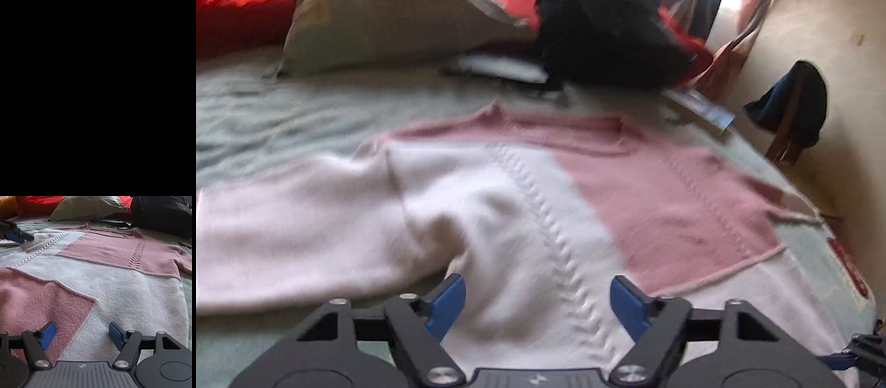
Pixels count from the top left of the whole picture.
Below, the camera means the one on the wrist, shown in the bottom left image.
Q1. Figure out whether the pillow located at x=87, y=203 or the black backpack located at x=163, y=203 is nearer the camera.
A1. the black backpack

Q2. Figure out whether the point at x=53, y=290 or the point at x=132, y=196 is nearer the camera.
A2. the point at x=53, y=290

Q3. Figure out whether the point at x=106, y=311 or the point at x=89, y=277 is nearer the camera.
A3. the point at x=106, y=311

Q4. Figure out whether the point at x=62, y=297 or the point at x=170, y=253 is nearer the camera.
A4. the point at x=62, y=297

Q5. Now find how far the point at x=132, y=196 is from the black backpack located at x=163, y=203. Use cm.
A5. about 19.9 cm

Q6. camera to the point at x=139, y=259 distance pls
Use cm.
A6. about 28.5 cm

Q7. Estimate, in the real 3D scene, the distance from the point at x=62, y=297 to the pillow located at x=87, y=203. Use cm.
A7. about 66.7 cm

